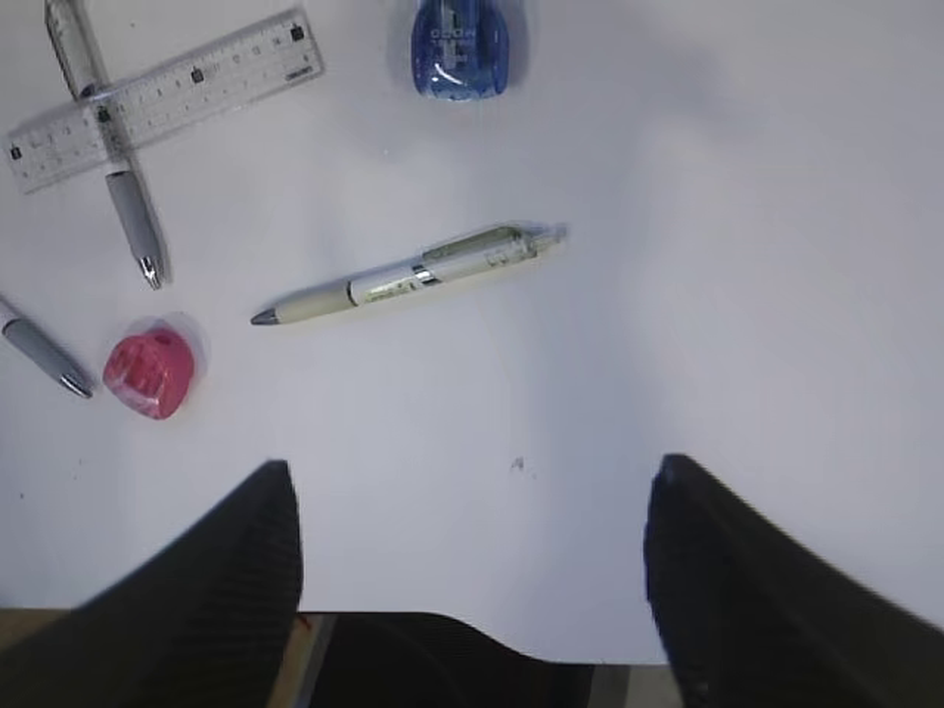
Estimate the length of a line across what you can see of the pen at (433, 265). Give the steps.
True span: about 14.6 cm
Edges: (257, 315), (562, 229)
Span in the image = sqrt((562 - 257)^2 + (315 - 229)^2) = 317 px
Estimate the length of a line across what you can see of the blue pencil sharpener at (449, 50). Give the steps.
True span: about 3.7 cm
Edges: (412, 50), (508, 50)
Span in the image = 508 - 412 = 96 px
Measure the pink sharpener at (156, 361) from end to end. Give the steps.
True span: about 4.2 cm
Edges: (129, 406), (175, 333)
Span in the image = sqrt((175 - 129)^2 + (406 - 333)^2) = 86 px
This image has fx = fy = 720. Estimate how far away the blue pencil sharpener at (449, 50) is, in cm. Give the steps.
Distance from the camera = focal length * true span / span in the image = 720 * 3.7 / 96 = 27.8 cm
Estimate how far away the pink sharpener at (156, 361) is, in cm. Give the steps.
Distance from the camera = focal length * true span / span in the image = 720 * 4.2 / 86 = 35.2 cm
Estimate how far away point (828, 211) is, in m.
0.269
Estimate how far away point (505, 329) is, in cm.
31.2
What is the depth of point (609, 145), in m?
0.285
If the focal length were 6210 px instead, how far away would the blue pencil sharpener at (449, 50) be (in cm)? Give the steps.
Distance from the camera = focal length * true span / span in the image = 6210 * 3.7 / 96 = 239.3 cm
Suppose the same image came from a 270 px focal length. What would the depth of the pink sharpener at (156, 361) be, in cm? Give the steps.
Distance from the camera = focal length * true span / span in the image = 270 * 4.2 / 86 = 13.2 cm
